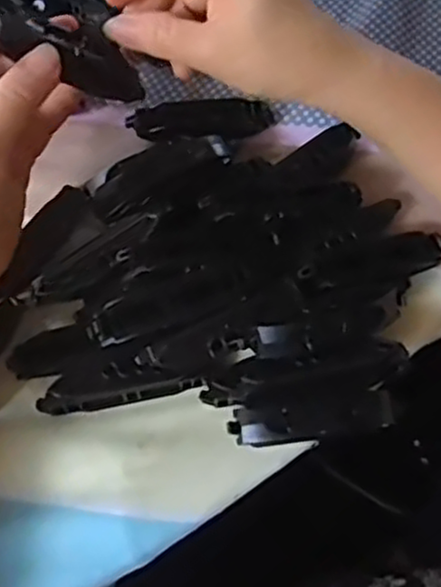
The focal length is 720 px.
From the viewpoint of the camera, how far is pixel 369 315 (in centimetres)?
33.7

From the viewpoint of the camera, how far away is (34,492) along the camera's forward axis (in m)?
0.342

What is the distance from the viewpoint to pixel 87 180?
38.4 cm

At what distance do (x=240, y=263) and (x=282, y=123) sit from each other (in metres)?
0.105

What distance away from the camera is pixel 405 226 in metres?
0.381

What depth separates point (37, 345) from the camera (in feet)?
1.177

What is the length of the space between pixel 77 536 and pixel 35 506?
23 millimetres

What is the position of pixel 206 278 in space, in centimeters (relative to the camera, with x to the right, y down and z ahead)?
(-0.7, -0.8, 34.3)

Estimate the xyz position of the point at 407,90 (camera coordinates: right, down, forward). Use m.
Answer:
(0.085, -0.092, 0.315)

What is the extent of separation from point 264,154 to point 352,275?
3.50 inches

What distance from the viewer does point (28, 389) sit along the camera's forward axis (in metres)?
0.357

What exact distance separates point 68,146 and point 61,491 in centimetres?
18.1

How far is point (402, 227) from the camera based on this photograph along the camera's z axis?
0.380 meters

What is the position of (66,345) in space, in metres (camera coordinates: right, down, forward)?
(-0.075, 0.023, 0.358)

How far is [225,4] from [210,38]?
0.052 ft

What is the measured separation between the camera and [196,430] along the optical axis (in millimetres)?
348

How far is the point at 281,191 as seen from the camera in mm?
352

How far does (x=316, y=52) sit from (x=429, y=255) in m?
0.128
